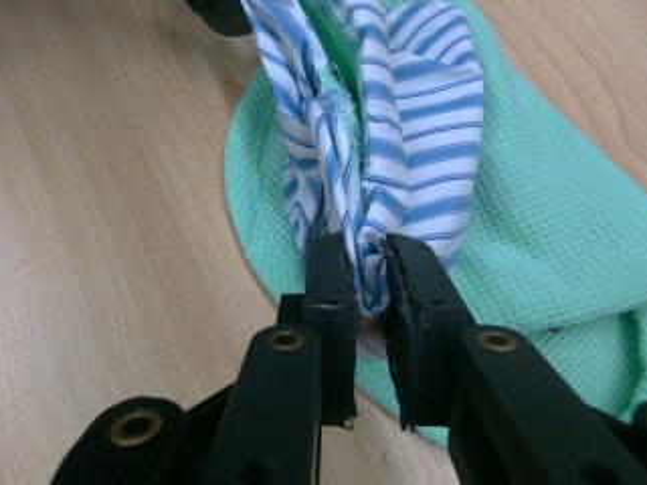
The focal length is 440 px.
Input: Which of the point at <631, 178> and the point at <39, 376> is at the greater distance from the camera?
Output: point at <631, 178>
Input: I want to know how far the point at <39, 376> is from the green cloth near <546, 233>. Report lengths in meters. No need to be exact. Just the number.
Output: 0.17
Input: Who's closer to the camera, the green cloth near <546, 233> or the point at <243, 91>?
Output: green cloth near <546, 233>
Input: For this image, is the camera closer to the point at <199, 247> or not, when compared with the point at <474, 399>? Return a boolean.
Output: false
